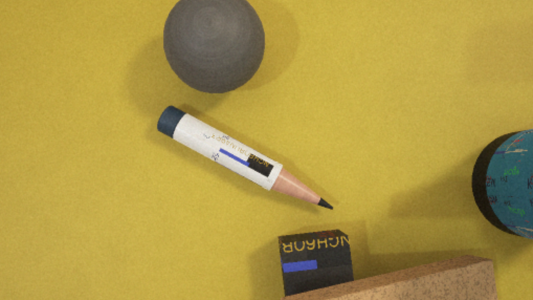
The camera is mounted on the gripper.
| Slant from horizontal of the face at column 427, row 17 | 0° |
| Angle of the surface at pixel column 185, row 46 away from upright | 55° |
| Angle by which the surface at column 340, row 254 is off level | 0° |
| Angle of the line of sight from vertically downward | 4° |
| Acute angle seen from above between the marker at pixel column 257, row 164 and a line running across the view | 28° |
